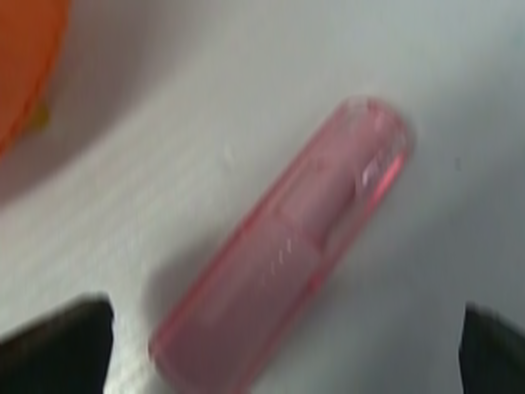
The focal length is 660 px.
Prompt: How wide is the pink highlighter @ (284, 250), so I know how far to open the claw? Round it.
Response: 3 cm.

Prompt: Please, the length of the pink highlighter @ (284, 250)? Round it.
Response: 9 cm.

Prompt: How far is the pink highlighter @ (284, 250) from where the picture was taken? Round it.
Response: 17 cm.

